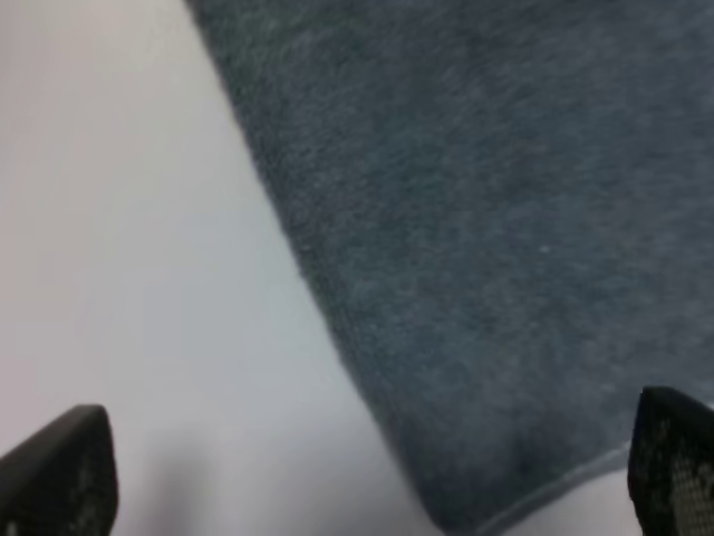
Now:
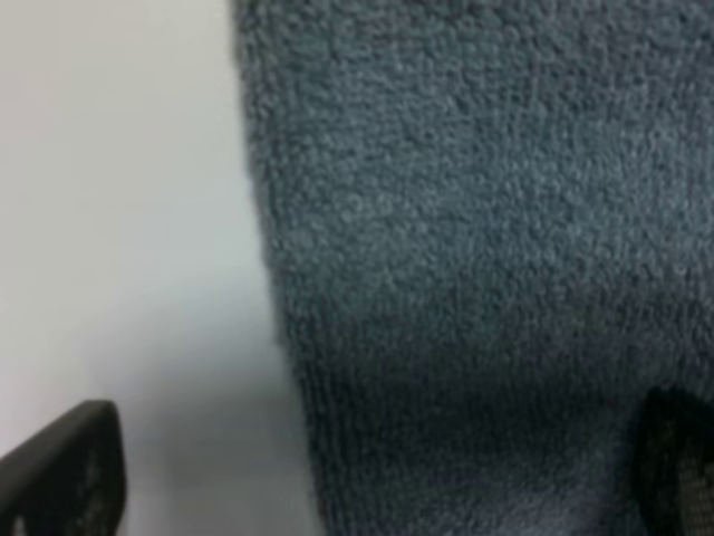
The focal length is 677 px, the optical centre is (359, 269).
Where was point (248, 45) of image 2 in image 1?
[240, 113]
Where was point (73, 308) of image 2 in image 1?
[185, 290]
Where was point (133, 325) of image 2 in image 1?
[221, 290]
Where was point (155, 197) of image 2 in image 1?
[213, 211]
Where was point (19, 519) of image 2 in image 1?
on the gripper
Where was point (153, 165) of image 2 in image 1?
[208, 193]
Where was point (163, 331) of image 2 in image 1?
[239, 289]
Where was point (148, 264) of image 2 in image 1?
[220, 251]
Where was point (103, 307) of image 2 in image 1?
[202, 284]
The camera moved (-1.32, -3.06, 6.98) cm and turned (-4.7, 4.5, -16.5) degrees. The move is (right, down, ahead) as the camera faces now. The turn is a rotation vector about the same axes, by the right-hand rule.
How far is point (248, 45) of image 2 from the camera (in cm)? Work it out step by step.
In image 1: (240, 113)
Lens distortion: small
Corrected for the turn = (240, 113) rotated by (4.7, -4.5, 16.5) degrees = (241, 15)
Disparity in y = 15 - 45 = -30 px
Pixels from centre = 15 - 269 = -254 px
Depth = (focal length · move down - pixels from centre · move ahead) / disparity = (677 · (-3.06) - (-254) · 6.98) / (-30) = (-2071.62 - (-1772.92)) / (-30) = -298.7 / (-30) = 10.0 cm
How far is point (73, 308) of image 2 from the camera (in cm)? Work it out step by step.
In image 1: (185, 290)
Lens distortion: small
Corrected for the turn = (185, 290) rotated by (4.7, -4.5, 16.5) degrees = (136, 176)
Disparity in y = 176 - 308 = -132 px
Pixels from centre = 176 - 269 = -93 px
Depth = (focal length · move down - pixels from centre · move ahead) / disparity = (677 · (-3.06) - (-93) · 6.98) / (-132) = (-2071.62 - (-649.14)) / (-132) = -1422.48 / (-132) = 10.8 cm
